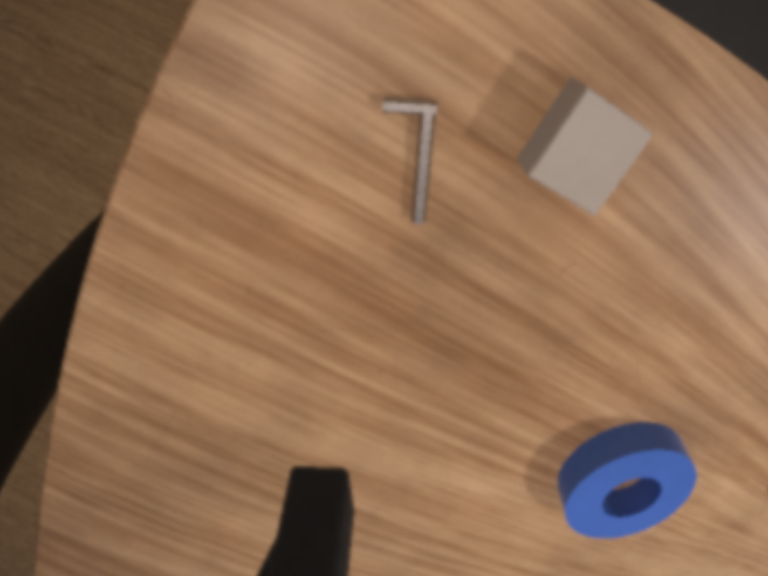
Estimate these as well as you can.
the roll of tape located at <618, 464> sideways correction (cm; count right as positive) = 5.8
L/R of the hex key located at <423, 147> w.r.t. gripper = left
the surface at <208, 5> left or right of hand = left
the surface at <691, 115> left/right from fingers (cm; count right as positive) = 6.4
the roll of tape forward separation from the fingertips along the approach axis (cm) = 10.3
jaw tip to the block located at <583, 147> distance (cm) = 10.7
